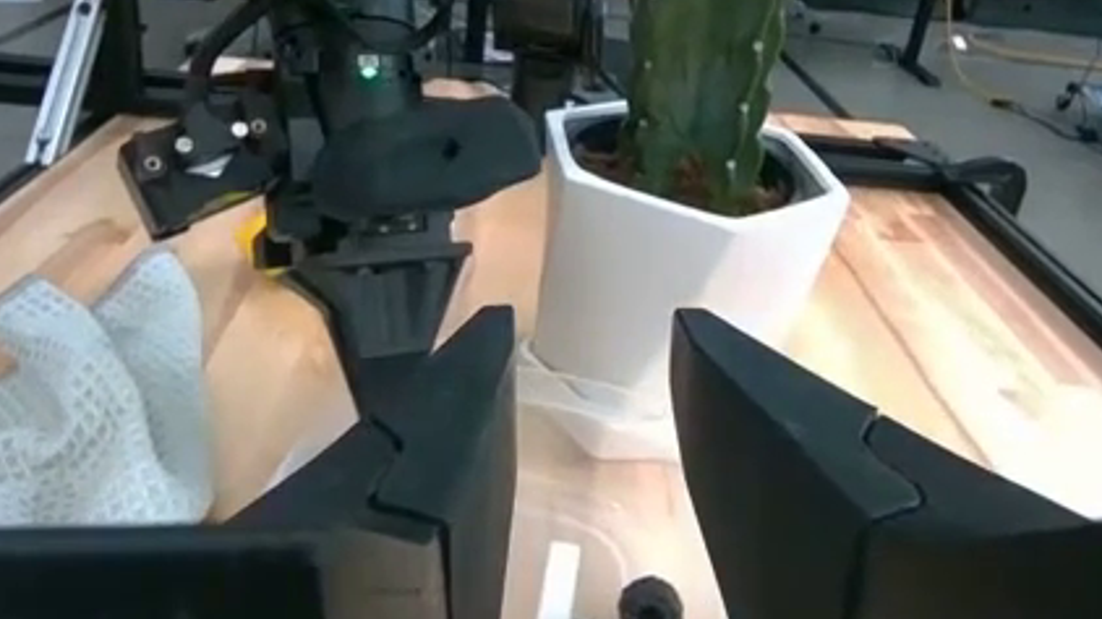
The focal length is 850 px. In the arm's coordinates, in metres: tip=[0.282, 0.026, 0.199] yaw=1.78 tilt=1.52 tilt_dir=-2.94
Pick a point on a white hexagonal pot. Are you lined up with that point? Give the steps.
White hexagonal pot: pixel (695, 254)
Where the gripper would land if lowered vertically: below the image
Gap right in the image ≈ 0.066 m
Gap up in the image ≈ 0.223 m
Image right, in the arm's axes = (cos(yaw), sin(yaw)) = (cos(1.78), sin(1.78)) = (-0.208, 0.978)
Image up, in the arm's axes = (-sin(yaw), cos(yaw)) = (-0.978, -0.208)
Move = gap right * image right + gap up * image up = 0.066 * (-0.208, 0.978) + 0.223 * (-0.978, -0.208) = (-0.232, 0.018) m
Goal = tip + move = (0.282, 0.026) + (-0.232, 0.018) = (0.050, 0.044) m
Distance to move = sqrt((-0.232)^2 + 0.018^2) = 0.233 m
Lined up (within 0.02 m)? 0.233 >= 0.02, so no
